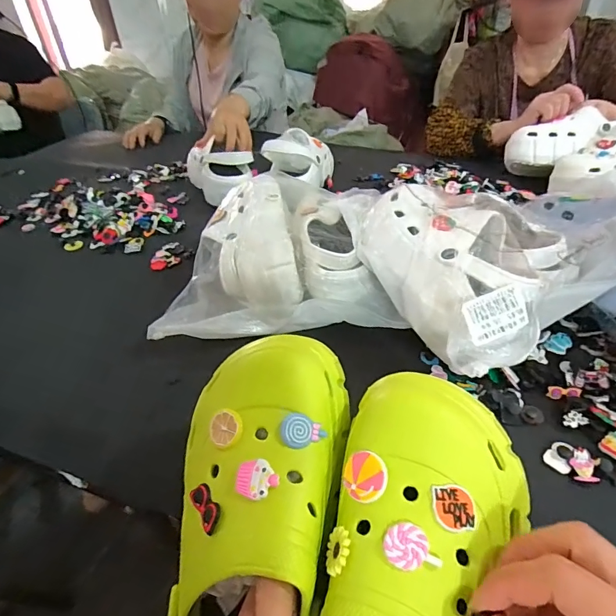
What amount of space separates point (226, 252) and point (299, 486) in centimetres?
32.7

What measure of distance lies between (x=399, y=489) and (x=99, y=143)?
1282mm

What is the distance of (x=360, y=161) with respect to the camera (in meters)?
0.97

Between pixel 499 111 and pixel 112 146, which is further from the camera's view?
pixel 112 146

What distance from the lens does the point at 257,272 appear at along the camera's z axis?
481 mm

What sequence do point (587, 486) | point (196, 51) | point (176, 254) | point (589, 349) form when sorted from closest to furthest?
point (587, 486) < point (589, 349) < point (176, 254) < point (196, 51)

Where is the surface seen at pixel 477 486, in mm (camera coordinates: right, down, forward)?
(95, 100, 227)

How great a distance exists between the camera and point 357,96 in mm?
2131

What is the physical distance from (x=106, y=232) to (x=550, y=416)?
71.7 centimetres

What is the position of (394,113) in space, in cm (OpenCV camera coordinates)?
(49.9, -112.3, 233.3)

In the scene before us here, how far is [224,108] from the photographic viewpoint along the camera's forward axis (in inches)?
31.29

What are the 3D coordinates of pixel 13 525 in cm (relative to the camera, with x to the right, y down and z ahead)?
(-68.8, 50.9, 94.4)

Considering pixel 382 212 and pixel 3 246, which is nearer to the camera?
pixel 382 212

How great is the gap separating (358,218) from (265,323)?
0.17 m

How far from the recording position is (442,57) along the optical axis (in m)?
2.34

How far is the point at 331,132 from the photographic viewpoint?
1.86 m

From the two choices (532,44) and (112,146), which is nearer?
(532,44)

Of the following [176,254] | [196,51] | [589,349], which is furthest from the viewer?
[196,51]

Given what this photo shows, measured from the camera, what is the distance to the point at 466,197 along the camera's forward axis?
49.4 centimetres

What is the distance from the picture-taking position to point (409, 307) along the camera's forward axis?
0.43 metres

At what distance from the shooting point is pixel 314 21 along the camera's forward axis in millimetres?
2404

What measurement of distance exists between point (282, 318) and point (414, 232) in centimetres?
18.6

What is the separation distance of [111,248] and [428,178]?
0.62 meters
